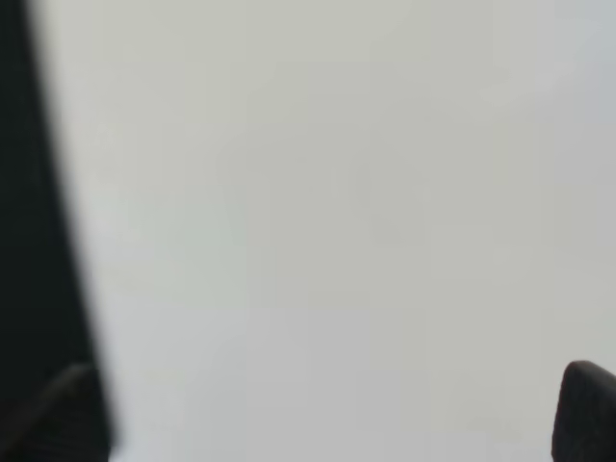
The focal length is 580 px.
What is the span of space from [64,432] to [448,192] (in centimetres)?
19.2

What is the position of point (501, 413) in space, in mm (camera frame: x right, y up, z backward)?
(90, -86, -279)

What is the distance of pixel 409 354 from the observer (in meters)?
0.274

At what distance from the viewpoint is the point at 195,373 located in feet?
0.920

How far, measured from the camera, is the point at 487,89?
0.802ft

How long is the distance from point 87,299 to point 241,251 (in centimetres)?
7.5

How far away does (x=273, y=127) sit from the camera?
0.826 ft

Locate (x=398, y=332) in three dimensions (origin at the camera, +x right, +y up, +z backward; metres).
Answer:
(0.041, -0.047, -0.272)

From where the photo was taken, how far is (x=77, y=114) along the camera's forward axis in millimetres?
252

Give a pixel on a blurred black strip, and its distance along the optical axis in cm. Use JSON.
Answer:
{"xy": [28, 241], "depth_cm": 26.6}

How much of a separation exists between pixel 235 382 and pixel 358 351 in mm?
61

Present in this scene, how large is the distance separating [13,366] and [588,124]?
28.1 cm

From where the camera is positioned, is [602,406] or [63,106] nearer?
[602,406]

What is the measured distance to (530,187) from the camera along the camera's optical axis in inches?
10.00

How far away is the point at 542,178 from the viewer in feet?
0.830

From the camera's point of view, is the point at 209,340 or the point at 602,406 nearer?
the point at 602,406

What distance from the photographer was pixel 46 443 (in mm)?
95
